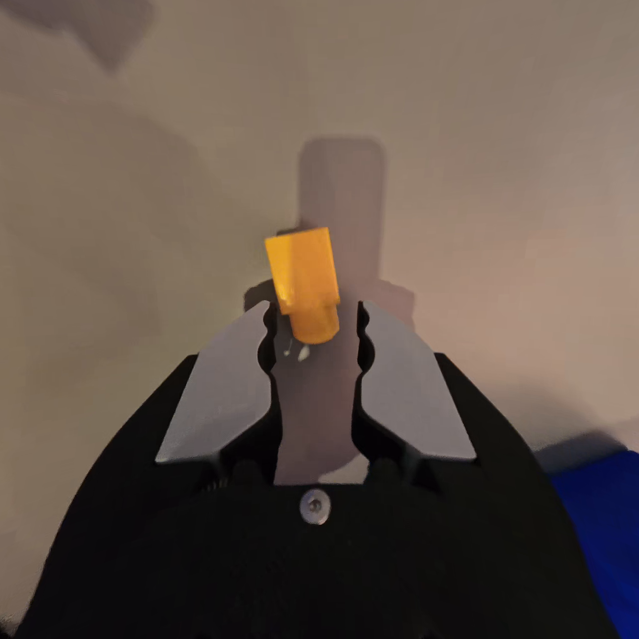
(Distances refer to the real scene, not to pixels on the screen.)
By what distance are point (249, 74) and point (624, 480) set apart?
1.084 feet

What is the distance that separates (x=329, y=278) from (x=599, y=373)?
19.8cm

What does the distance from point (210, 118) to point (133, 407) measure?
0.184 meters

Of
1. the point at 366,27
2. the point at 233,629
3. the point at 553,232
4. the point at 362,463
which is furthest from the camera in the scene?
the point at 362,463

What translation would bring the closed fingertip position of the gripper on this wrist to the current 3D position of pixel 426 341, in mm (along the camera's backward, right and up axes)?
(-29, 71, -21)

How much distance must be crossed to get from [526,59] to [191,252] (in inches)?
8.28

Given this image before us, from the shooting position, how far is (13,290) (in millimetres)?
162

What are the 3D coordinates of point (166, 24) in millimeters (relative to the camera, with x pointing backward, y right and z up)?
(-135, -77, 149)

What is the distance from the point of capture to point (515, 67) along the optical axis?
0.467 feet

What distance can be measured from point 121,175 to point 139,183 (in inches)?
0.40

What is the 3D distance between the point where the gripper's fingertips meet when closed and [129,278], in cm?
11.6

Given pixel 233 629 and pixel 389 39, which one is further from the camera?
pixel 389 39

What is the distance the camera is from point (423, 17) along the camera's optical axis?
0.137 m

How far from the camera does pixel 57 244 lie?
0.516ft

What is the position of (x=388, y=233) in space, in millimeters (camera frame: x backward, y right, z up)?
(-160, 41, 51)

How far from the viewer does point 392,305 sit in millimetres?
169

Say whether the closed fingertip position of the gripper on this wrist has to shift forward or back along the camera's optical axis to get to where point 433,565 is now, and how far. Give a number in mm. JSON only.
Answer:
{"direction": "back", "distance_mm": 102}

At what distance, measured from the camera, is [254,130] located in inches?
5.78

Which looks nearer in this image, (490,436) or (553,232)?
(490,436)

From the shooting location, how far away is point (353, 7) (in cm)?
13.5

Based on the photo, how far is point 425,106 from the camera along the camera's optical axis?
14.6cm

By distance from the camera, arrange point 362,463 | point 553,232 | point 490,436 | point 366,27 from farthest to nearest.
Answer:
1. point 362,463
2. point 553,232
3. point 366,27
4. point 490,436

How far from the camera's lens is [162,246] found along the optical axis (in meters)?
0.159

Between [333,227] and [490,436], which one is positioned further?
[333,227]

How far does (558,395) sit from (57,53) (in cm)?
35.6

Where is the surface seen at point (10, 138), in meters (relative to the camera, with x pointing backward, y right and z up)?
(-0.145, -0.168, 0.098)

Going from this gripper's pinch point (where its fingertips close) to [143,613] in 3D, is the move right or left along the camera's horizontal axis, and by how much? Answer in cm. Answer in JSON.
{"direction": "left", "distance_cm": 2.4}
